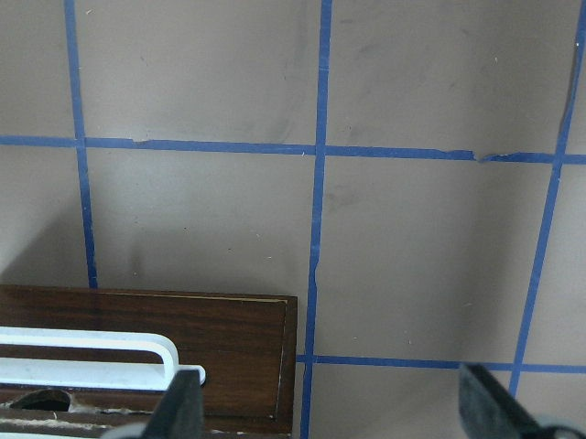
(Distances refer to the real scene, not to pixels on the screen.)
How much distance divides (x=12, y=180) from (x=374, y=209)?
37.9cm

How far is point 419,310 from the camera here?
0.47 m

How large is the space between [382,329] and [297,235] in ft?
0.47

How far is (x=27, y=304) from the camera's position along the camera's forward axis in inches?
16.67

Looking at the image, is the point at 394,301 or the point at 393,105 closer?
the point at 393,105

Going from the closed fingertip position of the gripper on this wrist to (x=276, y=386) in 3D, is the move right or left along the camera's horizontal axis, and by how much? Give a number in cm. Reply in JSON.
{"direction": "left", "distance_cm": 2.7}

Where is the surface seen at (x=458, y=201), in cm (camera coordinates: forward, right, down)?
(43.4, 16.4, -1.6)

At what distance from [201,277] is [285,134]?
17.9 centimetres

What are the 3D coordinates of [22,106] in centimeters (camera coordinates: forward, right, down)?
(42.2, -27.6, -11.1)

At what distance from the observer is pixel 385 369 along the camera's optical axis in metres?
0.49

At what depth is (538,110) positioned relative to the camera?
1.343 ft

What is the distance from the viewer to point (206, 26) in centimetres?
39.8

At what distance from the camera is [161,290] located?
1.536ft

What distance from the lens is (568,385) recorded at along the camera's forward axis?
1.590 ft

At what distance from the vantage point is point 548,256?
0.45m

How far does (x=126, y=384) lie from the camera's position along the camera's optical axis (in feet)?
1.00

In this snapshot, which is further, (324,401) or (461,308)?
(324,401)

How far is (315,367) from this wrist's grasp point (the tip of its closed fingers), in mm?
346

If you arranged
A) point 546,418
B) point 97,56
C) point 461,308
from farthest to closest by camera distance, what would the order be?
point 546,418
point 461,308
point 97,56

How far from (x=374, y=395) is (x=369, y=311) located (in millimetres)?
108

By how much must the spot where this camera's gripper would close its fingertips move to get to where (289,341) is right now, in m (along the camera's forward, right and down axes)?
(0.221, -0.019, 0.052)

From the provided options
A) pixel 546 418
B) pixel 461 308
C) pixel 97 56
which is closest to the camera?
pixel 97 56

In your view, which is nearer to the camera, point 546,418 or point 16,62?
point 16,62

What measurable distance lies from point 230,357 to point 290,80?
26.1cm

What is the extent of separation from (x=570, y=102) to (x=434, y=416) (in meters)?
0.37

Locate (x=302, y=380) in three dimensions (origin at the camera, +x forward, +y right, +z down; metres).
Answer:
(0.491, 0.005, 0.190)

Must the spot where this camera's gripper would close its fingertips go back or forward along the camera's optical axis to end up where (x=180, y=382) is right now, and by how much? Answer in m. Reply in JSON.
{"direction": "back", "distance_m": 0.027}
